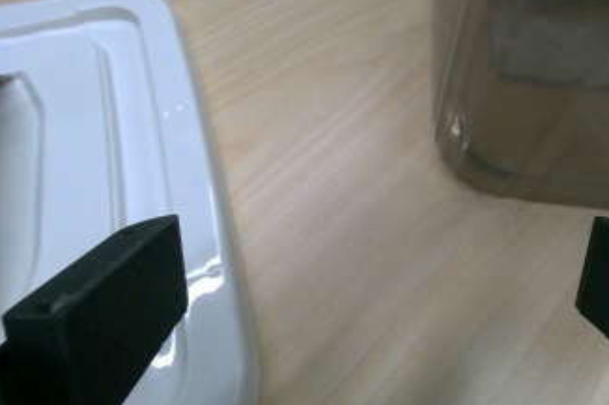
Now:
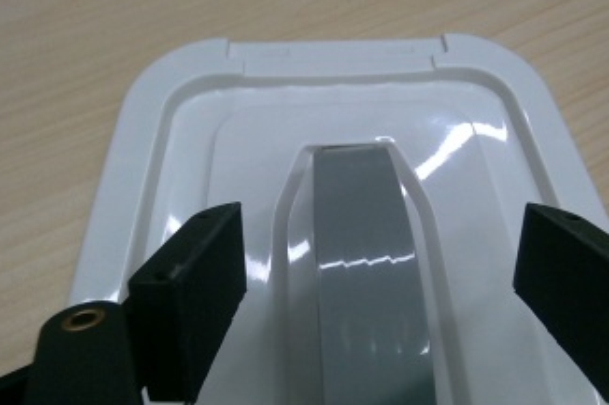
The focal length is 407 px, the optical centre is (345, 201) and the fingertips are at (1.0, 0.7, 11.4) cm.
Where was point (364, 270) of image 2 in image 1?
out of view
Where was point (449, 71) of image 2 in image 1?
[91, 12]
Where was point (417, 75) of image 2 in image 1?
[65, 20]
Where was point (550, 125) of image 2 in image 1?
[167, 46]
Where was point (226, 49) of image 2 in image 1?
out of view
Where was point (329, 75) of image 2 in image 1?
out of view
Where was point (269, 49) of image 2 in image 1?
out of view
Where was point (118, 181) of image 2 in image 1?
out of view
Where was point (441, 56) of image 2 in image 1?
[83, 2]
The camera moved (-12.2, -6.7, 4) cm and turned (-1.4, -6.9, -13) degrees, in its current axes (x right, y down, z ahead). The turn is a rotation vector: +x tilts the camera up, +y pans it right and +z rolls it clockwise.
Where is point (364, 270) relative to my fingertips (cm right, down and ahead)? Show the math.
In image 1: out of view, so can't triangulate
Depth ≈ 10.2 cm
Right of the camera = (x - centre x) · depth / focal length = (364 - 345) · 10.2 / 407 = 0.5 cm
Down from the camera = (y - centre y) · depth / focal length = (270 - 201) · 10.2 / 407 = 1.7 cm
Offset = (right, down, depth) - fingertips = (0.5, 1.7, 10.2) - (1.0, 0.7, 11.4) = (-0.5, 1.0, -1.2) cm
Between the fingers? yes
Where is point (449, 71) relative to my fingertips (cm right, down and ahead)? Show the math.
In image 1: (91, 12)
Lens distortion: small
Without the rotation = (91, 12) rotated by (1.4, 6.9, 13) degrees = (198, -34)
Parallax in x = 198 - 449 = -251 px
Pixels from centre = 198 - 345 = -147 px
Depth = (focal length · move right - pixels from centre · move ahead) / parallax = (407 · (-12.2) - (-147) · 4) / (-251) = (-4965.4 - (-588)) / (-251) = -4377.4 / (-251) = 17.4 cm
Right of the camera = (x - centre x) · depth / focal length = (449 - 345) · 17.4 / 407 = 4.4 cm
Down from the camera = (y - centre y) · depth / focal length = (71 - 201) · 17.4 / 407 = -5.6 cm
Offset = (right, down, depth) - fingertips = (4.4, -5.6, 17.4) - (1.0, 0.7, 11.4) = (3.4, -6.3, 6.0) cm
Between the fingers? no
